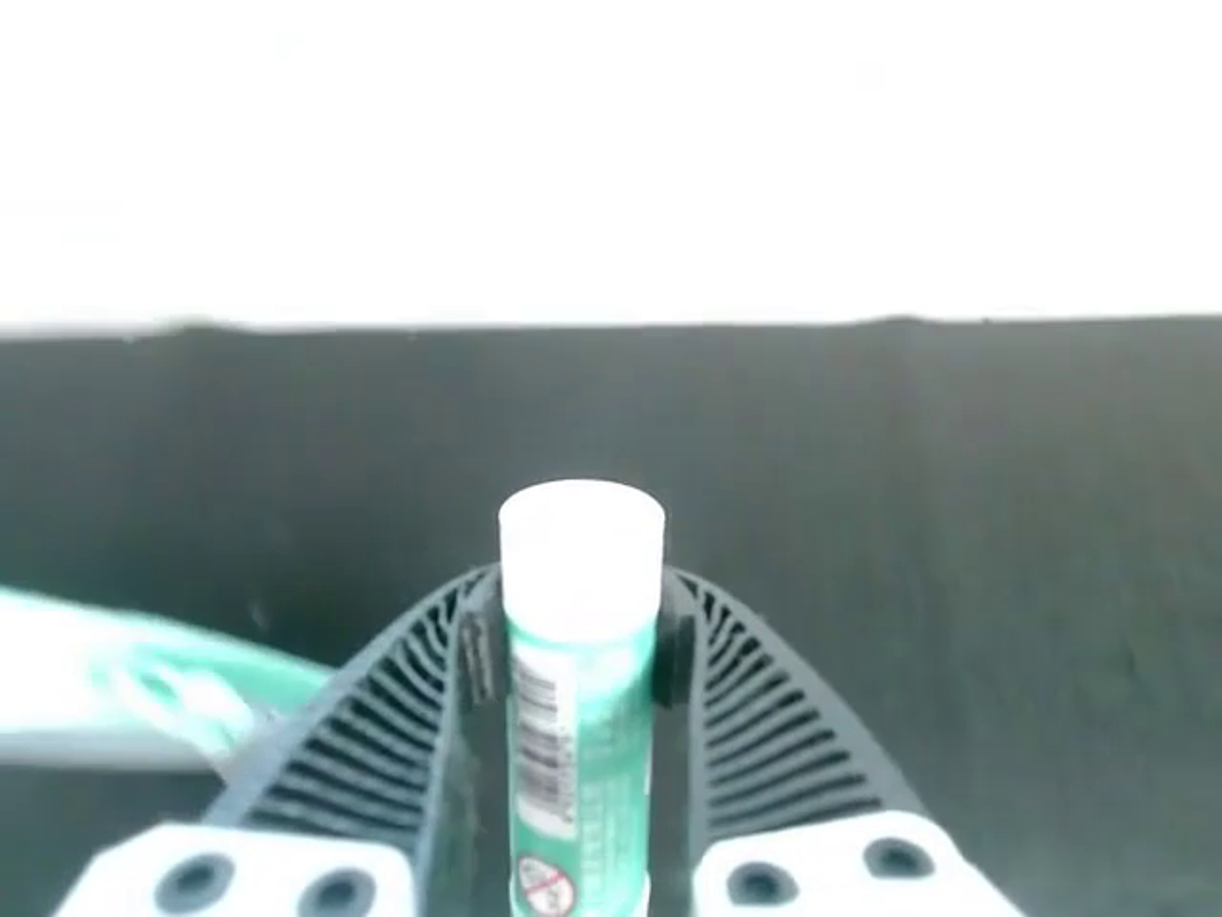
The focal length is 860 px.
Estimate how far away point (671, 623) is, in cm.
12.4
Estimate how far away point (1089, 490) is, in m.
0.424
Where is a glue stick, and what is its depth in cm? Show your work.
Position in the image: (579, 539)
Edges: (510, 698), (650, 698)
Span in the image = 650 - 510 = 140 px
True span: about 2.1 cm
Depth = focal length * true span / span in the image = 860 * 2.1 / 140 = 12.9 cm
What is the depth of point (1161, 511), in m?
0.415
